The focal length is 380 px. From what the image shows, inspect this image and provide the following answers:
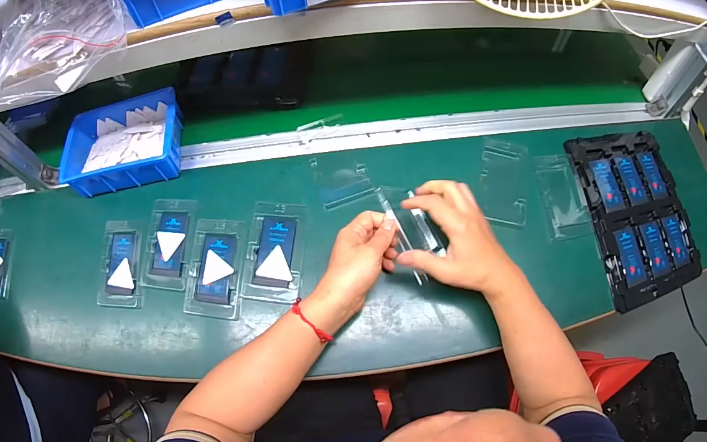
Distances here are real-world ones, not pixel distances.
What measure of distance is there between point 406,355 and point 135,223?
40.2 cm

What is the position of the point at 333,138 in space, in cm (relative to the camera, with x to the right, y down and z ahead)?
(-2.7, -11.5, 53.1)

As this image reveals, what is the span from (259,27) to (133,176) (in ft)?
0.93

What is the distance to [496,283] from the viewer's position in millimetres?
379

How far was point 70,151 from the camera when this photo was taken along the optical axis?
0.46m

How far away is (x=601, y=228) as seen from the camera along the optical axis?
0.46 meters

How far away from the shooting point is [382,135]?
0.54 meters

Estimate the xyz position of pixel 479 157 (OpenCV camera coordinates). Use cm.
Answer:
(17.7, -8.6, 51.2)

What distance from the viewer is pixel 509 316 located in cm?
38.0

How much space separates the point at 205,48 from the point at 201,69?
223 millimetres

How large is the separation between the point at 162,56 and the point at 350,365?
0.41 metres

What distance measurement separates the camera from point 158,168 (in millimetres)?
474

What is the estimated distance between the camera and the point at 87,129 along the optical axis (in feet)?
1.65

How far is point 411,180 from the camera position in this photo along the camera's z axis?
50.3cm

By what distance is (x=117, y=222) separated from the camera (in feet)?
1.57

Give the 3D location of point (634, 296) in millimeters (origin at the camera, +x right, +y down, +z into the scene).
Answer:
(390, 118, 423)

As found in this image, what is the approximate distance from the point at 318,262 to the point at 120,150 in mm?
342

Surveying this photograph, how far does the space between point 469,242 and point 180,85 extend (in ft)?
1.65
